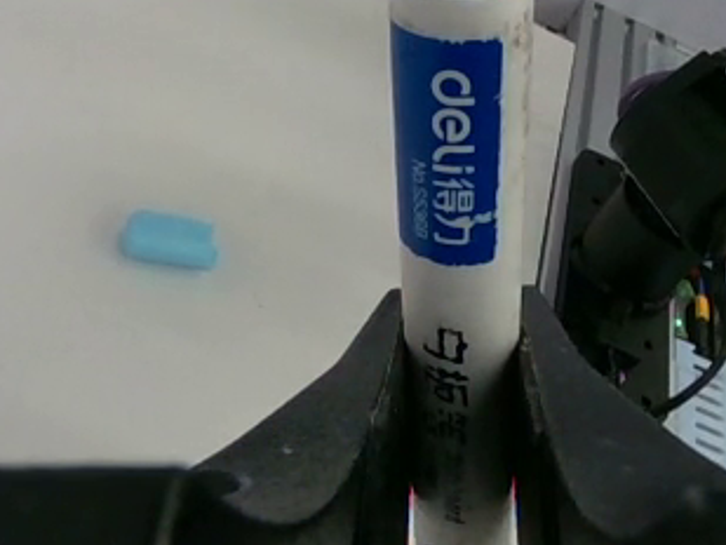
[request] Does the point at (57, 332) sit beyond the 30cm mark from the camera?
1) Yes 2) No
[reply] 1
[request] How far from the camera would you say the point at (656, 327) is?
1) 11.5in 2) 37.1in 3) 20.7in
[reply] 3
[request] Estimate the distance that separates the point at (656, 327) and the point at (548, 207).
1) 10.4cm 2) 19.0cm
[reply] 1
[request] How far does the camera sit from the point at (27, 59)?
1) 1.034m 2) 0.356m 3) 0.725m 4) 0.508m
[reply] 4
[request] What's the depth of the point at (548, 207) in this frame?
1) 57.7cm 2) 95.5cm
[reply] 1
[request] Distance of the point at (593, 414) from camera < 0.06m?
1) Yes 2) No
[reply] 2
